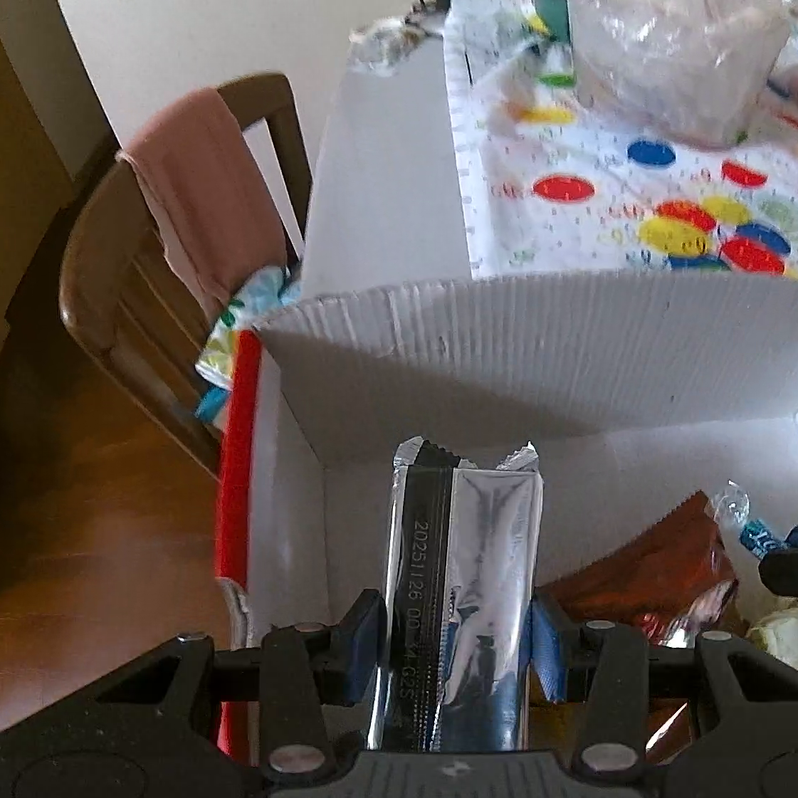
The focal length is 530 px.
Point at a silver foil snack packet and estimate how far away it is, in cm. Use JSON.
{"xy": [461, 525], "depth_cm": 13.2}
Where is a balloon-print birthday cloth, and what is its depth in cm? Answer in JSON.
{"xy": [560, 188], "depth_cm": 35.1}
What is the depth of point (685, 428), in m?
0.259
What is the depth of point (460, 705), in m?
0.118
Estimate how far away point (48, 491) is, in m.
1.084
